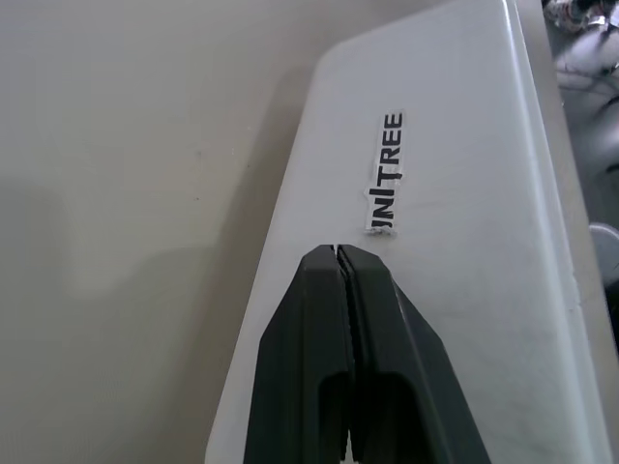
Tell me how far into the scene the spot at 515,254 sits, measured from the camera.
3.6 inches
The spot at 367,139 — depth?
5.1 inches
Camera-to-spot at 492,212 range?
3.9 inches
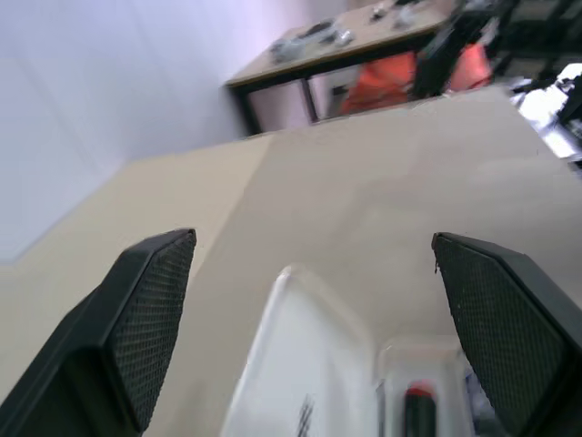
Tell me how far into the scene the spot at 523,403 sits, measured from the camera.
2.6 inches
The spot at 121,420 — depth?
2.5 inches
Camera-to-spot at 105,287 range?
2.6 inches
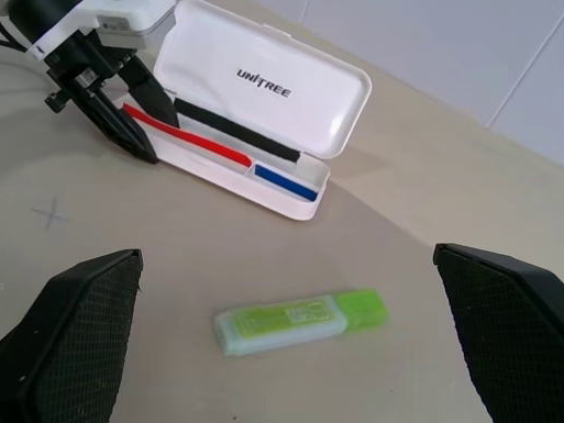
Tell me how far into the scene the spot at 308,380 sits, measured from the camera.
9.7 inches
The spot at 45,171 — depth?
12.0 inches
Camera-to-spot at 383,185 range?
17.7 inches
